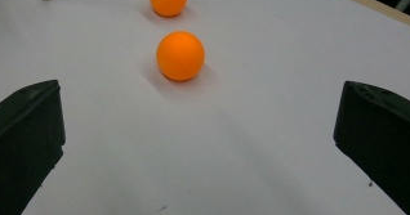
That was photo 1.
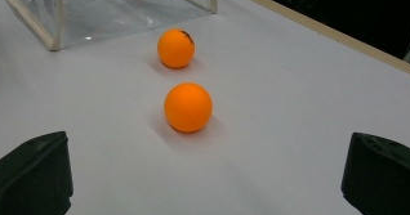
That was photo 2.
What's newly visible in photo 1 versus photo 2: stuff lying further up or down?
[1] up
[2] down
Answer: 2
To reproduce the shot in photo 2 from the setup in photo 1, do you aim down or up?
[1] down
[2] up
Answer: 2
